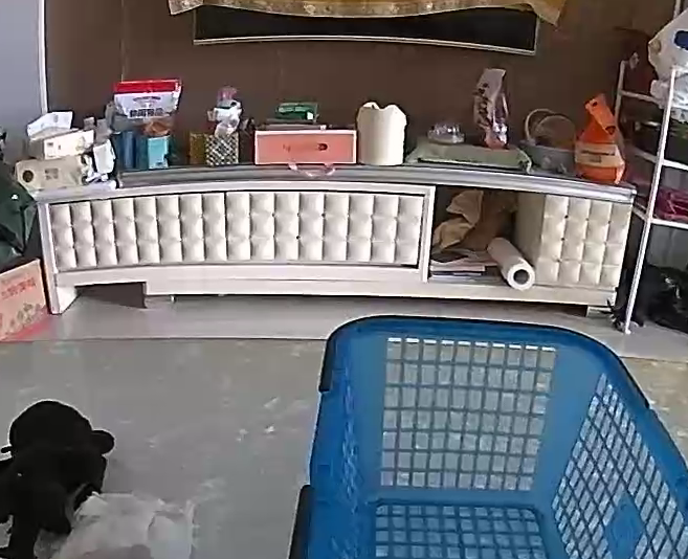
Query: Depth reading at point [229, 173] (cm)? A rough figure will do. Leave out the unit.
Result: 169
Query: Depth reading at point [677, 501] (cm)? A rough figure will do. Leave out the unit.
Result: 24
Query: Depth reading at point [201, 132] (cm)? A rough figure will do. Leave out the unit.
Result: 186
